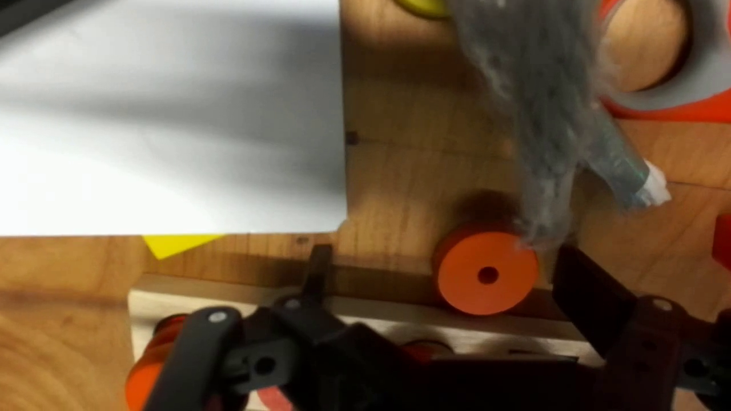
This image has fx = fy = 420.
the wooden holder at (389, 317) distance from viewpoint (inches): 6.1
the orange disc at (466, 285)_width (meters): 0.036
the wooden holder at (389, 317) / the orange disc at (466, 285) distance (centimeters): 3.1
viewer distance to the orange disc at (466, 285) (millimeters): 147
